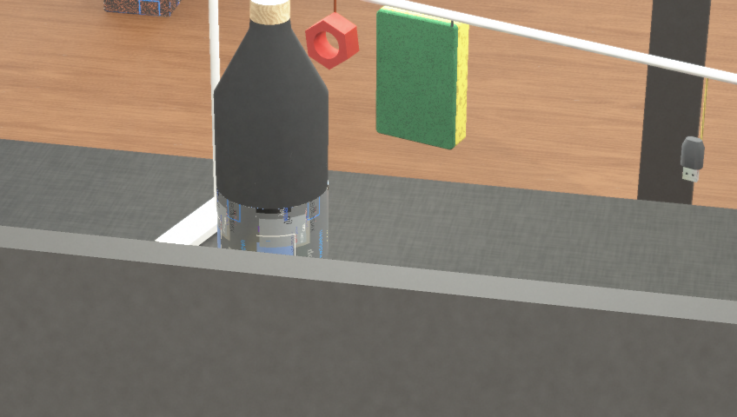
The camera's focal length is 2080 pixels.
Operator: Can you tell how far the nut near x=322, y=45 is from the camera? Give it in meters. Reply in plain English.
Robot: The nut near x=322, y=45 sits about 1.75 m away.
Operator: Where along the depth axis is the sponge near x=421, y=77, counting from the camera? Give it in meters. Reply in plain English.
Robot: Around 1.72 m.
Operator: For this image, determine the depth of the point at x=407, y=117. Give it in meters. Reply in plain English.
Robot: 1.75 m, roughly.
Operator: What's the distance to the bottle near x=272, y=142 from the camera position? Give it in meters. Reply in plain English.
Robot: Close to 1.56 m.
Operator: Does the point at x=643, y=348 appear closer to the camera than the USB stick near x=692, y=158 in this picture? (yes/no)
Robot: Yes
